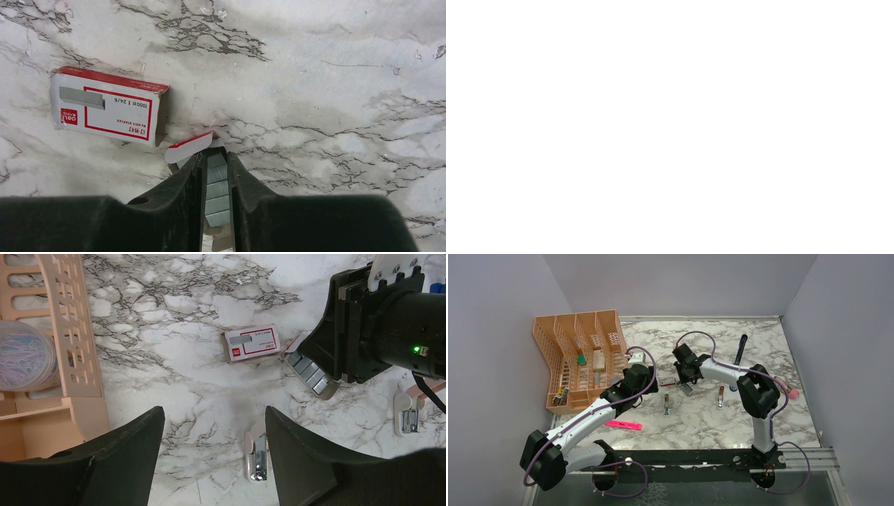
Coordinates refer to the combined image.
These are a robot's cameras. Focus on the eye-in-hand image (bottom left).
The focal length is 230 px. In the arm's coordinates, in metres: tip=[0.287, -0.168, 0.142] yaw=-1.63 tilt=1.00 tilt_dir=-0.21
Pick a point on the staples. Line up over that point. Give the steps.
Staples: pixel (311, 373)
Spot straight below the gripper: (193, 410)
Gap right in the picture: about 0.156 m
Gap up in the picture: about 0.046 m
Picture right, in the arm's axes = (cos(yaw), sin(yaw)) = (cos(-1.63), sin(-1.63)) = (-0.059, -0.998)
Picture up, in the arm's axes = (-sin(yaw), cos(yaw)) = (0.998, -0.059)
Move = gap right * picture right + gap up * picture up = 0.156 * (-0.059, -0.998) + 0.046 * (0.998, -0.059) = (0.037, -0.158) m
New position = tip + move = (0.287, -0.168) + (0.037, -0.158) = (0.324, -0.326) m
Distance to move = sqrt(0.037^2 + (-0.158)^2) = 0.162 m
Lined up before the move (within 0.02 m)? 0.162 >= 0.02, so no
